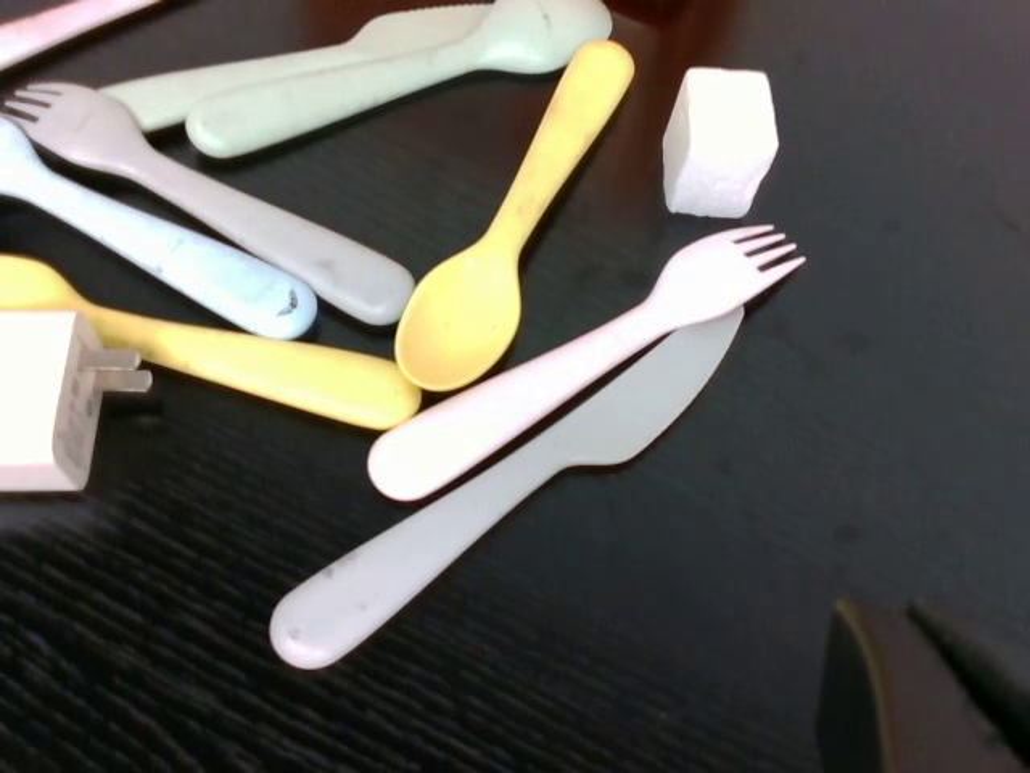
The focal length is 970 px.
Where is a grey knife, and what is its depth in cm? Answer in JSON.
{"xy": [341, 604], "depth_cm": 25.5}
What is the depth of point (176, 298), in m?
0.300
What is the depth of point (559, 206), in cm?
32.7
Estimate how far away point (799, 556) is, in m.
0.278
